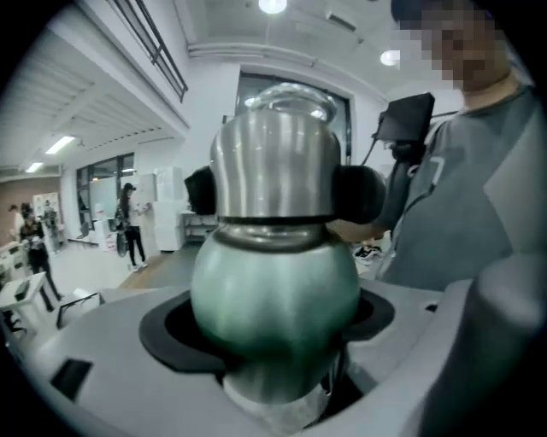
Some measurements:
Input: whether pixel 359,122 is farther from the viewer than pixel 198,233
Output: yes
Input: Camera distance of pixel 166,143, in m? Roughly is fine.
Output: Roughly 2.3 meters from the viewpoint.
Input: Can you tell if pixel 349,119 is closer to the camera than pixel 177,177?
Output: no
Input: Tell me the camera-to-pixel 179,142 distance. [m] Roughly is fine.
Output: Roughly 2.4 meters from the viewpoint.
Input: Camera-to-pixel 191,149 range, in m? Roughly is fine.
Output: That's 2.5 meters.
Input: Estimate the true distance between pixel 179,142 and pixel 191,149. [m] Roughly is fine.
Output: That's roughly 0.4 meters.
